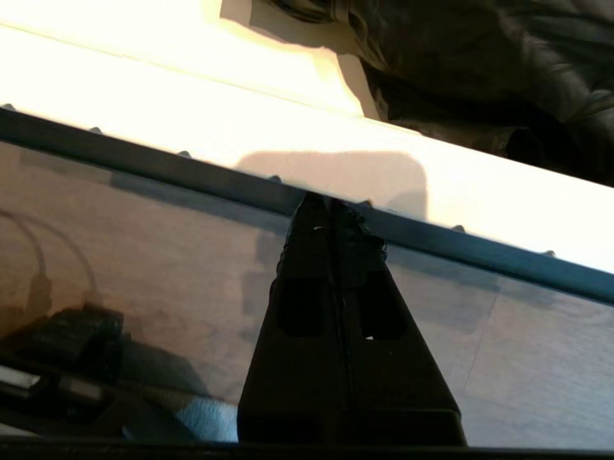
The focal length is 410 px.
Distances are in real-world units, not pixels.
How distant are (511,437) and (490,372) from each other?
9.3 centimetres

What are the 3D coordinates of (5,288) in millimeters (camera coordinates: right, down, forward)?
(-399, 77, 524)

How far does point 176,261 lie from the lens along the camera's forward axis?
1.713 feet

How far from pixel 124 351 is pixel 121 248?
136mm

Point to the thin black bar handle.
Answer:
(132, 156)

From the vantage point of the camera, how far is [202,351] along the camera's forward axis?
52.8 cm

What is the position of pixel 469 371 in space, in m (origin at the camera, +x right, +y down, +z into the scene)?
(0.203, 0.179, 0.530)

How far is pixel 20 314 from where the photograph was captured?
1.730 feet

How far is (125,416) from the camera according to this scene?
32.2 cm

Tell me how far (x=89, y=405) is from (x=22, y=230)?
30.6 centimetres

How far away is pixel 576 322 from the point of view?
52.6 centimetres

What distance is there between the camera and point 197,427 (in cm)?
52.8

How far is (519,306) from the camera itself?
0.52 metres

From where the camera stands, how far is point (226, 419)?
20.80 inches

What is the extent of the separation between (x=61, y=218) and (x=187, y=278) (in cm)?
18.2

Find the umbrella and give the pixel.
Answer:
[516,76]
